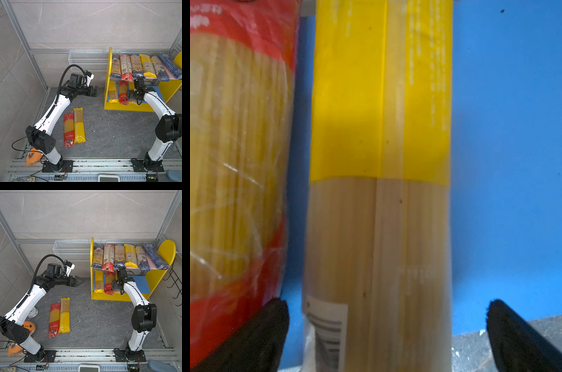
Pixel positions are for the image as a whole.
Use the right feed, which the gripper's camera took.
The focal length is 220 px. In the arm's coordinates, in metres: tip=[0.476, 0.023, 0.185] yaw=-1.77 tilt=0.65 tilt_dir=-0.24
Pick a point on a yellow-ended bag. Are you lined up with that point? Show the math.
Yellow-ended bag: at (379, 159)
Spot straight below the gripper: (385, 308)
Gap right in the image ≈ -0.002 m
Gap up in the image ≈ 0.063 m
Image right, in the arm's axes = (cos(yaw), sin(yaw)) = (cos(-1.77), sin(-1.77)) = (-0.198, -0.980)
Image up, in the arm's axes = (-sin(yaw), cos(yaw)) = (0.980, -0.198)
Move = gap right × image right + gap up × image up = -0.002 × (-0.198, -0.980) + 0.063 × (0.980, -0.198) = (0.062, -0.011) m
Target = tip + move = (0.476, 0.023) + (0.062, -0.011) = (0.538, 0.012) m
Length of the move = √(0.062² + (-0.011)²) = 0.063 m
Lined up (within 0.02 m)? 0.063 ≥ 0.02, so no
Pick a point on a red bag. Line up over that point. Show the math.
Red bag: at (203, 159)
Spot straight below the gripper: (385, 308)
Gap right in the image ≈ -0.079 m
Gap up in the image ≈ 0.061 m
Image right, in the arm's axes = (cos(yaw), sin(yaw)) = (cos(-1.77), sin(-1.77)) = (-0.198, -0.980)
Image up, in the arm's axes = (-sin(yaw), cos(yaw)) = (0.980, -0.198)
Move = gap right × image right + gap up × image up = -0.079 × (-0.198, -0.980) + 0.061 × (0.980, -0.198) = (0.075, 0.065) m
Target = tip + move = (0.476, 0.023) + (0.075, 0.065) = (0.551, 0.088) m
Length of the move = √(0.075² + 0.065²) = 0.099 m
Already lined up (within 0.02 m)? 0.099 ≥ 0.02, so no
